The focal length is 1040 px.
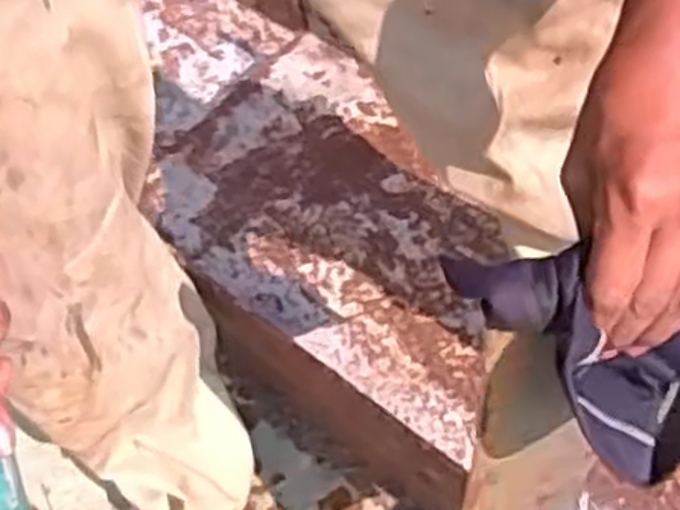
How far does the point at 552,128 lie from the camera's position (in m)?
0.645

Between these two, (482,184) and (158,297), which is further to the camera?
(158,297)

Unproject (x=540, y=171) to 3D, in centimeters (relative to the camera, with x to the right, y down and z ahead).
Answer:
(13.1, -5.5, 67.3)

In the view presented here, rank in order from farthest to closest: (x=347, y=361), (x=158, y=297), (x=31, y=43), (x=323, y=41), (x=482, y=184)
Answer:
(x=323, y=41) → (x=347, y=361) → (x=158, y=297) → (x=482, y=184) → (x=31, y=43)

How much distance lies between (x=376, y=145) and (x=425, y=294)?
19.2 cm

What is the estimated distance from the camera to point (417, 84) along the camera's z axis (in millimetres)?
687

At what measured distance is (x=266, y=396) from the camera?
1.057 metres

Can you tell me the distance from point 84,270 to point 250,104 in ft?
1.700

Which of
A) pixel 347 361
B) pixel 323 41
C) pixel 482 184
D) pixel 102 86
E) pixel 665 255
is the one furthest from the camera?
pixel 323 41

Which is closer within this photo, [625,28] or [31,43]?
[625,28]

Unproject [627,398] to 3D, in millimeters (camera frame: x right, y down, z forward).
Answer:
(133, 66, 476)

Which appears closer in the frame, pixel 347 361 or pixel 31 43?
pixel 31 43

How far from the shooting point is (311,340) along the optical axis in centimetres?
97.5

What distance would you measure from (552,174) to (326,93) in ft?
1.662

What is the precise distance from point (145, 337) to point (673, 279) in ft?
1.383

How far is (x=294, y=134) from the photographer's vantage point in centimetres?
111.6

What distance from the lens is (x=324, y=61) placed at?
45.88 inches

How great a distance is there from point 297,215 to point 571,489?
0.475 meters

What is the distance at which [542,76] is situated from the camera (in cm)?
64.0

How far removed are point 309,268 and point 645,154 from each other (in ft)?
2.038

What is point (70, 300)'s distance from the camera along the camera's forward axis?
2.159 ft

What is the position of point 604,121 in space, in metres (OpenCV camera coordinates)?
(0.115, -0.058, 0.446)

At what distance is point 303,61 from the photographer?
3.834 ft
